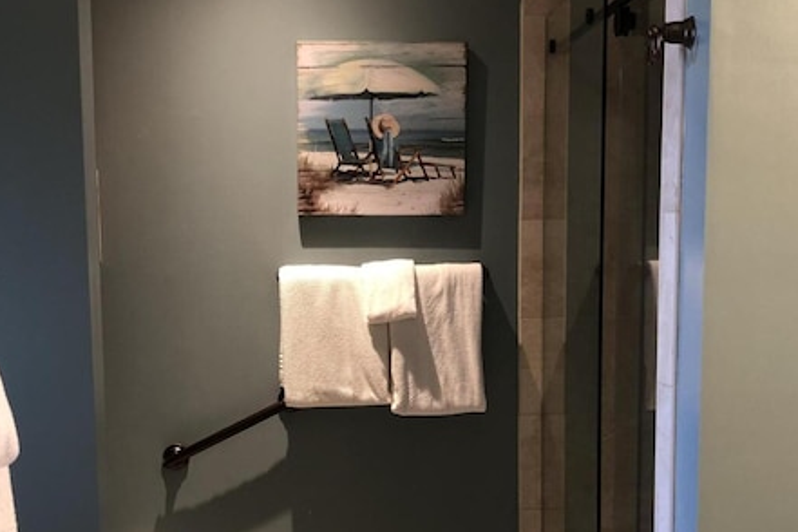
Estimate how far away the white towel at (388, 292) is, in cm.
363.1
